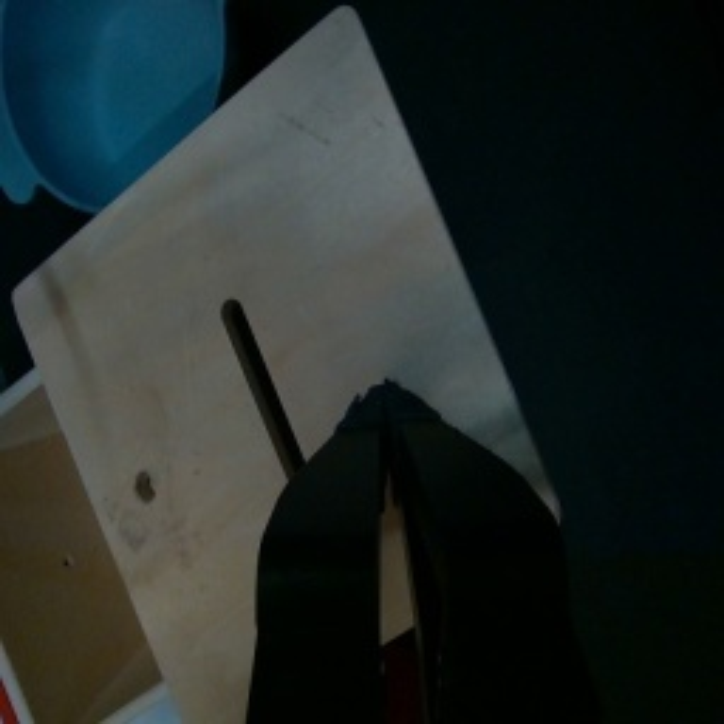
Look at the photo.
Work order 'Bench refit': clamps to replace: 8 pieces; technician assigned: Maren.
1. Is the point at (284, 255) less than 4 inches out from the lens?
No
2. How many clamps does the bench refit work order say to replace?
The work order says to replace 8 clamps.
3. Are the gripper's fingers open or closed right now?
Closed, with tips together
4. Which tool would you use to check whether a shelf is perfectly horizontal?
A spirit level
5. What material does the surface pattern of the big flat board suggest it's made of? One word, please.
Wood
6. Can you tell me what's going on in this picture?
A dark gripper reaches over a pale board with a narrow dark slot or stick-like shape on it, with a blue bowl and part of a brown-bottomed container nearby in dim light.
7. Camera-to-spot at pixel (210, 431) range?
5.9 inches
